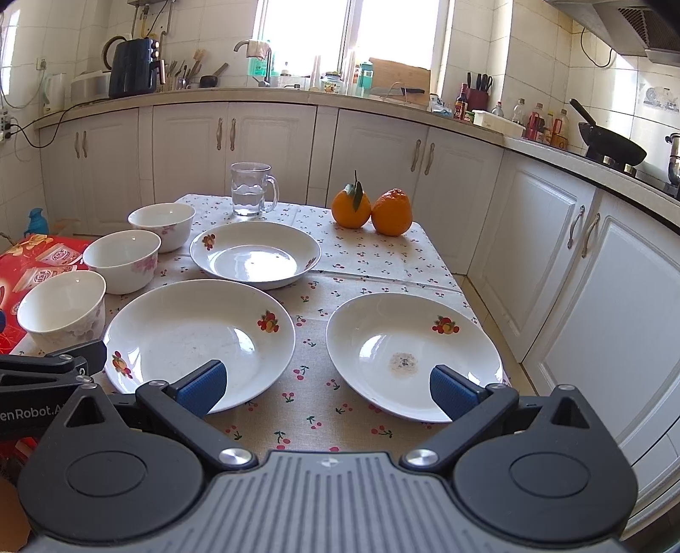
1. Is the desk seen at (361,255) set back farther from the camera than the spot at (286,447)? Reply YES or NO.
YES
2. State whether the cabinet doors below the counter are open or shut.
Shut
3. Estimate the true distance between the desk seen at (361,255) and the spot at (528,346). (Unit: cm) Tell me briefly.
Roughly 81.6 centimetres.
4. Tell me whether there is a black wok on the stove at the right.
Yes, there is.
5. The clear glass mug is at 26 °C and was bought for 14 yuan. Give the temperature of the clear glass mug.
26 °C
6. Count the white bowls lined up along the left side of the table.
Three
